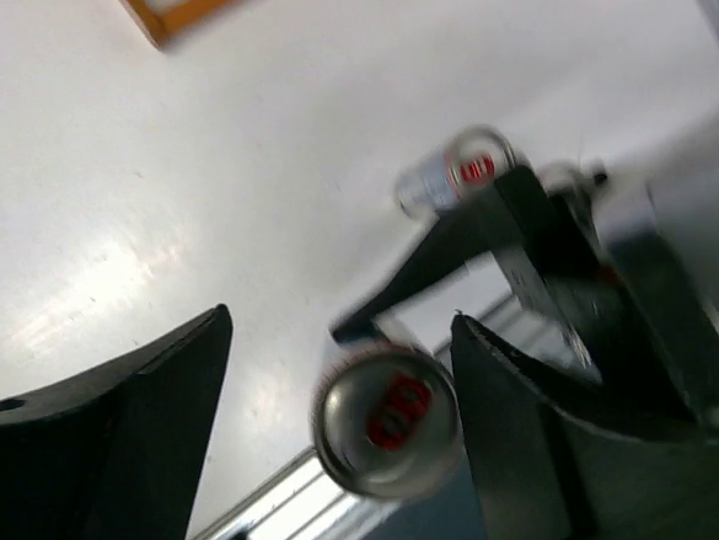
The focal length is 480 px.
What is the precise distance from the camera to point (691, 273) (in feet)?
0.23

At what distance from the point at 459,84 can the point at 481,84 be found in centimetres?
2.3

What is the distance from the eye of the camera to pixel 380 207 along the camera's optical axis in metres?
0.45

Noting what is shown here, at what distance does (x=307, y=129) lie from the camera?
0.44 meters

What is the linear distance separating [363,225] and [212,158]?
0.482 ft

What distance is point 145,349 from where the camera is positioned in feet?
0.35

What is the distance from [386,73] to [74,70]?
27.0cm

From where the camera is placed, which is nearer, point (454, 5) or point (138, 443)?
point (138, 443)

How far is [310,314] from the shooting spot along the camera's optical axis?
0.44 m

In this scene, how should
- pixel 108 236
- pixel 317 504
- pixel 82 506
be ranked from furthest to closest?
1. pixel 317 504
2. pixel 108 236
3. pixel 82 506

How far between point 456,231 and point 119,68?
378 mm

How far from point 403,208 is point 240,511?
308mm

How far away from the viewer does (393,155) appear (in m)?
0.45

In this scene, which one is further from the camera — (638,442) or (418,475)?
(418,475)

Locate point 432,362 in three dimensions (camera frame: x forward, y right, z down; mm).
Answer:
(156, 23, 30)

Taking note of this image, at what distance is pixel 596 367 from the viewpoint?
165 mm

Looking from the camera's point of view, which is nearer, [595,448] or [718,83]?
[595,448]

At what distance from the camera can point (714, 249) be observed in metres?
0.07

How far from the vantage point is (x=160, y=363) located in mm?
99

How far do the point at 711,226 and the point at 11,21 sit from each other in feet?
1.64

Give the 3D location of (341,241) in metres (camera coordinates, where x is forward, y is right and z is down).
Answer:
(0.444, -0.017, -0.026)

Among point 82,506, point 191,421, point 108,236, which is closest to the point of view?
point 82,506

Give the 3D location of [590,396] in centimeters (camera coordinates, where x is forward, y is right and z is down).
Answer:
(8.6, 4.1, 2.3)
